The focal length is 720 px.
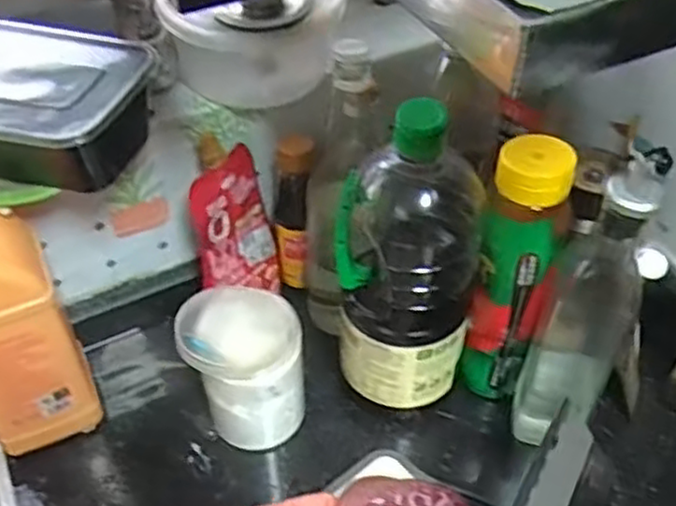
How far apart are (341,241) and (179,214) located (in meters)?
0.183

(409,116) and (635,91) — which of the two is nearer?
(409,116)

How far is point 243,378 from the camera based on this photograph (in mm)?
545

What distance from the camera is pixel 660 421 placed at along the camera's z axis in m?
0.630

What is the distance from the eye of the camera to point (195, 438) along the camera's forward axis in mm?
631

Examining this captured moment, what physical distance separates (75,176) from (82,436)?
0.245 metres

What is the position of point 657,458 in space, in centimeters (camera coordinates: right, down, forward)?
(26.7, 17.2, 60.6)

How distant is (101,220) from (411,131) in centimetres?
31.0

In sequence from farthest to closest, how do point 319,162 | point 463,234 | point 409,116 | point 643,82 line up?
point 643,82 > point 319,162 > point 463,234 > point 409,116

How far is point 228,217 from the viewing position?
2.075 ft

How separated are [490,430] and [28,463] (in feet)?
1.363

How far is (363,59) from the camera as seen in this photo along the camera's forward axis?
528 millimetres

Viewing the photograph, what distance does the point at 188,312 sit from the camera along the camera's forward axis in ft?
1.792

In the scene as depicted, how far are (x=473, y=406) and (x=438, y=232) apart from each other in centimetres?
20.9

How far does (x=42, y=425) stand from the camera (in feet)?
1.943

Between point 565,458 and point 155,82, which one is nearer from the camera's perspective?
point 565,458

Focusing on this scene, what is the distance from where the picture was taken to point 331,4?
583mm

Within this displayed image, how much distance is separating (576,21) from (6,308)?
417 mm

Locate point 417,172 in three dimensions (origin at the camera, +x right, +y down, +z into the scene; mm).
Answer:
(53, -54, 483)

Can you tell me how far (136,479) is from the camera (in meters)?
0.611

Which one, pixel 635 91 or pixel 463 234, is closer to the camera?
pixel 463 234

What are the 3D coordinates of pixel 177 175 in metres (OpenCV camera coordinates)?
(-0.141, -0.068, 0.630)

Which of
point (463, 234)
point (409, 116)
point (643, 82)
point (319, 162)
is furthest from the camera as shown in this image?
point (643, 82)
